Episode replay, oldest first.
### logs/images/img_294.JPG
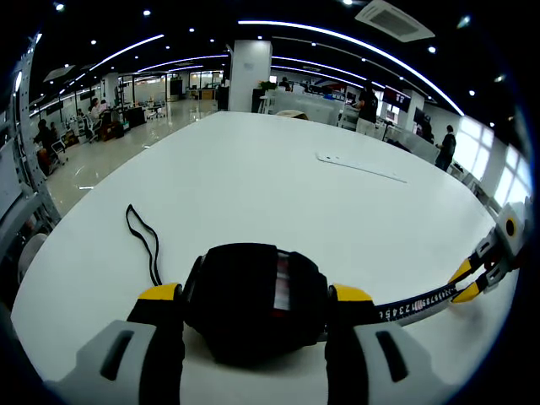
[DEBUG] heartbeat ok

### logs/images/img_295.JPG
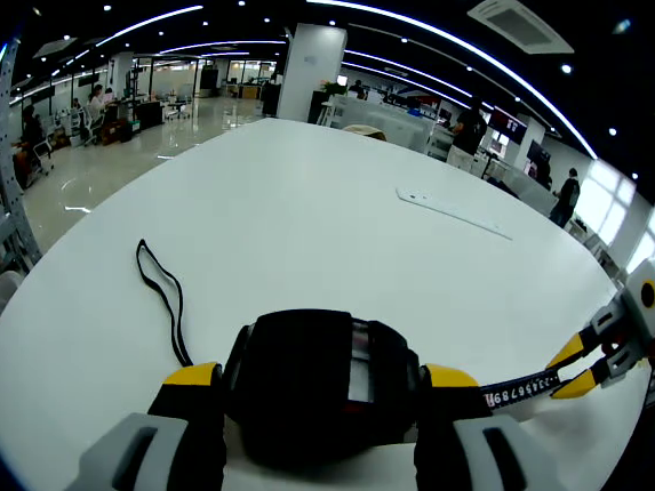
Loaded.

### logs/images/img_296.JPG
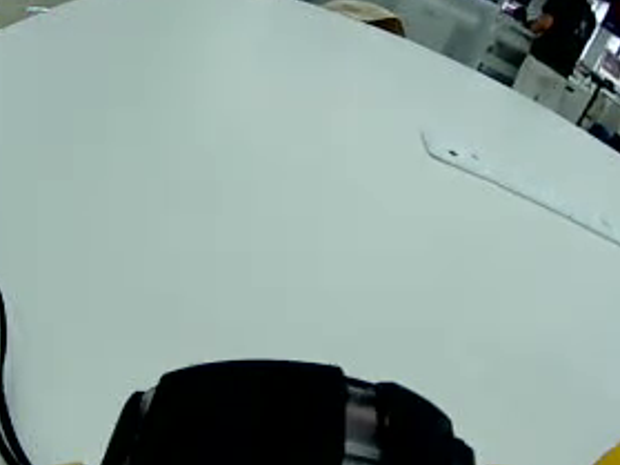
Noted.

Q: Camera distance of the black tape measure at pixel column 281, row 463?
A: Roughly 2.8 inches.
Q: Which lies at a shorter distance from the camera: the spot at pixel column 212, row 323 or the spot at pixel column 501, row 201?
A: The spot at pixel column 212, row 323.
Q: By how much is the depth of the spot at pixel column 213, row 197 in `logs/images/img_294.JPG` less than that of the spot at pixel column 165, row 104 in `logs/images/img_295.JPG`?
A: 139.7 inches.
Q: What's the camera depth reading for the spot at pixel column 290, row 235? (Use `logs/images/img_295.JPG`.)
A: Roughly 10.3 inches.
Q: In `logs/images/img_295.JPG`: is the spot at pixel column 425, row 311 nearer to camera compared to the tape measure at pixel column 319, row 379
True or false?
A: False.
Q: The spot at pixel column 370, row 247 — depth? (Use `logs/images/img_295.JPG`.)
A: Roughly 10.8 inches.
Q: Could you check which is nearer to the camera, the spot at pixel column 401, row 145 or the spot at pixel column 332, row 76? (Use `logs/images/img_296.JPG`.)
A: The spot at pixel column 401, row 145.
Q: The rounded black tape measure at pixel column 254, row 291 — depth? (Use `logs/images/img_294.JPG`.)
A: Roughly 2.8 inches.
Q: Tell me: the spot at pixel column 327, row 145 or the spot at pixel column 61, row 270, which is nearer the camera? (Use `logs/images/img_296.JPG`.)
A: The spot at pixel column 61, row 270.
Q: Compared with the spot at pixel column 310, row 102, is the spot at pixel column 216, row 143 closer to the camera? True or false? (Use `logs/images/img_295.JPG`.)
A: True.
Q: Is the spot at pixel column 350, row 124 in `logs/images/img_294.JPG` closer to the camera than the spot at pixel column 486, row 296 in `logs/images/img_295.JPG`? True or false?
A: False.
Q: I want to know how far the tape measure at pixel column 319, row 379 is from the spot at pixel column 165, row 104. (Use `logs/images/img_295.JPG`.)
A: Roughly 240.5 inches.
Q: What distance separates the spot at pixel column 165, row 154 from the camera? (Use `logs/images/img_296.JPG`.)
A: Roughly 11.1 inches.
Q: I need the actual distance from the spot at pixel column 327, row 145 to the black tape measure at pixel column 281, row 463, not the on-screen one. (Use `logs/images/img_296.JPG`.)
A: Roughly 12.5 inches.
